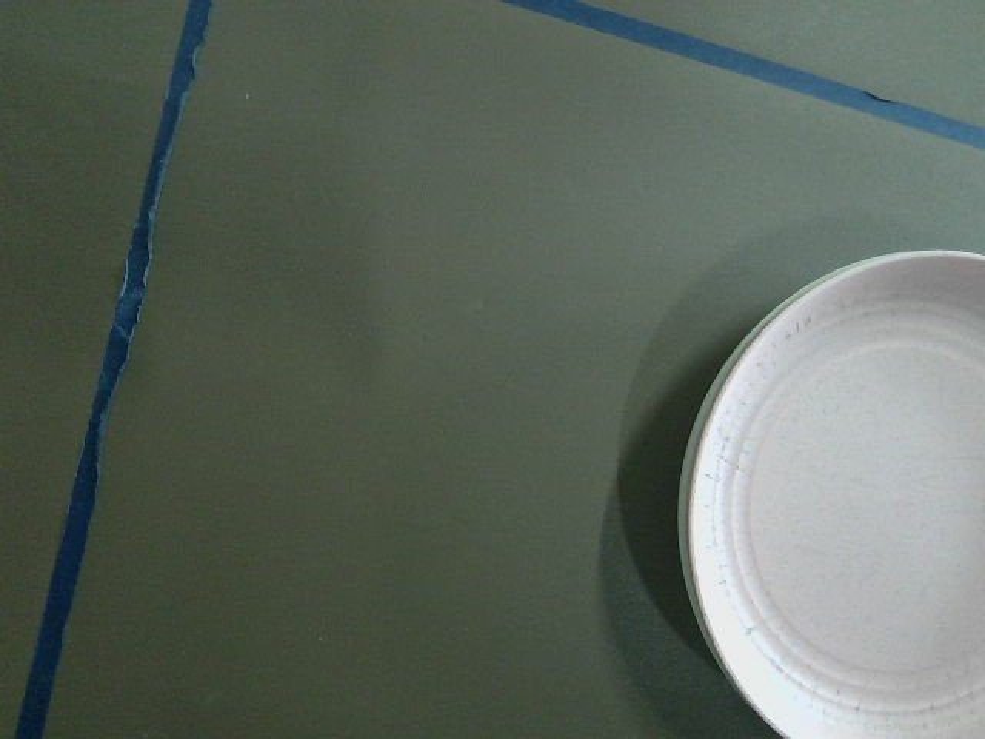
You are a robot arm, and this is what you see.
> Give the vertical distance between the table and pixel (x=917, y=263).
about 2.8 centimeters
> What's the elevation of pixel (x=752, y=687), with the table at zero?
about 2.0 centimeters
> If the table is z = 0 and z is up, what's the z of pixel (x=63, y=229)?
about 0.0 centimeters
